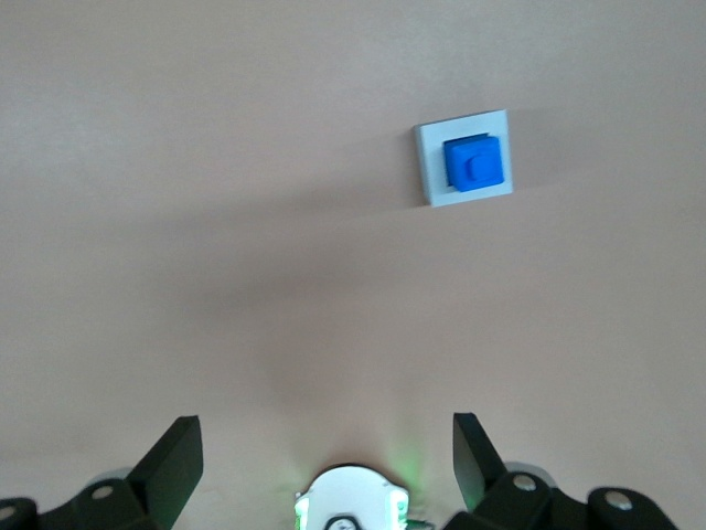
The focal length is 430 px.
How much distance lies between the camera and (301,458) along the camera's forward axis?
27.66 inches

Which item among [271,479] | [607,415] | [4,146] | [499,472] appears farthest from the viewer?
[271,479]

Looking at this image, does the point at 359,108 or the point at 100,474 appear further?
the point at 100,474

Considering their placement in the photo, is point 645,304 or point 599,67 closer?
point 599,67

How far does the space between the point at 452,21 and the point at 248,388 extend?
22.80 inches

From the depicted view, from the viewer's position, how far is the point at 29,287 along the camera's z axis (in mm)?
620

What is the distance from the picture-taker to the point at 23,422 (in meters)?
0.697

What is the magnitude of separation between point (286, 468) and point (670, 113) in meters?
0.756

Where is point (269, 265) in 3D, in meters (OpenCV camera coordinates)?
(-0.124, 0.000, 0.597)

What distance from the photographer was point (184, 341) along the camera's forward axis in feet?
2.099

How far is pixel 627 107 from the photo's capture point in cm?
51.8

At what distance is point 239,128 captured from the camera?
0.540m

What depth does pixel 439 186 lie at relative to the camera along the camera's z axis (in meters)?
0.480

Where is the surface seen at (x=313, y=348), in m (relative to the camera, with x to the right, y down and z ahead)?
(-0.066, 0.124, 0.637)

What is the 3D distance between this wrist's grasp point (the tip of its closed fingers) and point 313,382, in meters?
0.519

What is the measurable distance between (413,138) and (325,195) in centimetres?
13.4

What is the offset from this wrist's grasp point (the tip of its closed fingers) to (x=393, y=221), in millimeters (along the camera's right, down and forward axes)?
(57, -113, 417)

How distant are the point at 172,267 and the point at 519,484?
23.32 inches

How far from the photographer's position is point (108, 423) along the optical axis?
693 millimetres

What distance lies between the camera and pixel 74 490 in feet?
2.433

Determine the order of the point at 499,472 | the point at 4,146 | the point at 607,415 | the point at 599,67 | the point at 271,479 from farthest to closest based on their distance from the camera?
the point at 271,479
the point at 607,415
the point at 4,146
the point at 599,67
the point at 499,472

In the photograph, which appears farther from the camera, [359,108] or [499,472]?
[359,108]

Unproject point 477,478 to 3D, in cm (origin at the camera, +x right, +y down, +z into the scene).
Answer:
(3.0, 5.4, 10.8)

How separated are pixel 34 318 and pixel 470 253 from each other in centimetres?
65.2

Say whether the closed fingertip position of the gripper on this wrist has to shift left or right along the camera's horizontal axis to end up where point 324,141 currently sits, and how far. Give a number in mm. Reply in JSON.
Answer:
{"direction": "left", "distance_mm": 32}

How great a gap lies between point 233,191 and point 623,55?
50.9 cm

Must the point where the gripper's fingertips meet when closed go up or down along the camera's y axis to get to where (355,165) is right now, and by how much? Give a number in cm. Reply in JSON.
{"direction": "up", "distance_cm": 18.3}
